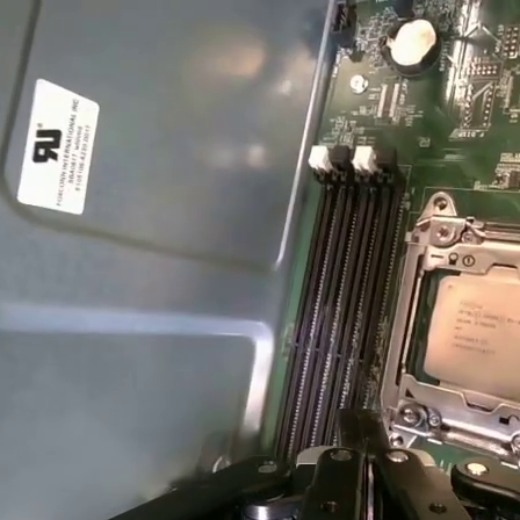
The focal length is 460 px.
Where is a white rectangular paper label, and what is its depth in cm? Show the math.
Location: (58, 161)
Edges: (49, 208), (68, 90)
Span in pixels = sqrt((68 - 49)^2 + (208 - 90)^2) = 120 px
Actual span: about 3.0 cm
Distance = focal length * actual span / span in pixels = 460 * 3.0 / 120 = 11.5 cm
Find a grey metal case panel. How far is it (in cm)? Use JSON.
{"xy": [138, 348], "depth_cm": 14.8}
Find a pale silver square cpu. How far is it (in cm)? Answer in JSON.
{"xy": [496, 339], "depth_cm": 15.7}
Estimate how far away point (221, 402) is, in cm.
18.9
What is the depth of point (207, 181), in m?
0.159
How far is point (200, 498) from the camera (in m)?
0.092
